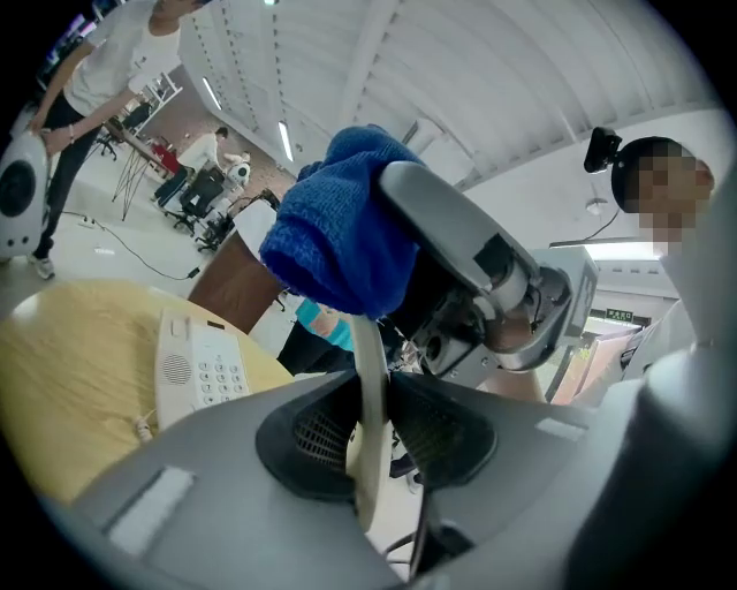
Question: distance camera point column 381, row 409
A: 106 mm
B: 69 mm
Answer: B: 69 mm

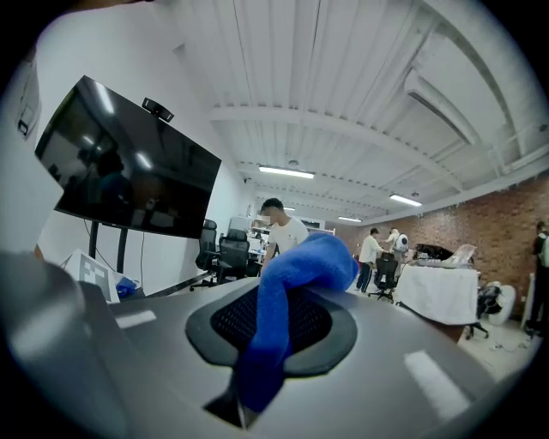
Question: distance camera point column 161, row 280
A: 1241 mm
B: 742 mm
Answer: A: 1241 mm

